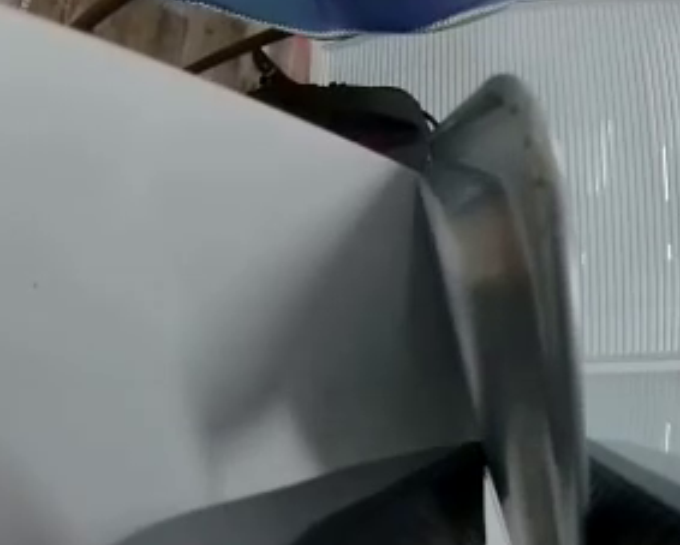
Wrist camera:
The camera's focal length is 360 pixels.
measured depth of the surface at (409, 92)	40.1 inches
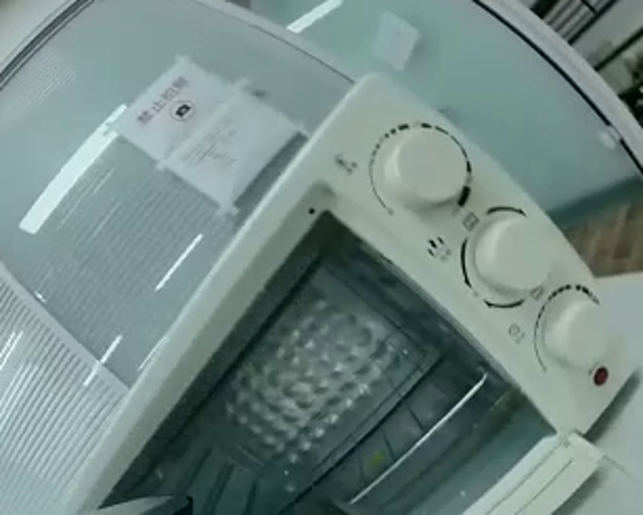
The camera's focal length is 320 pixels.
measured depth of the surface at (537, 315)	6.5 inches
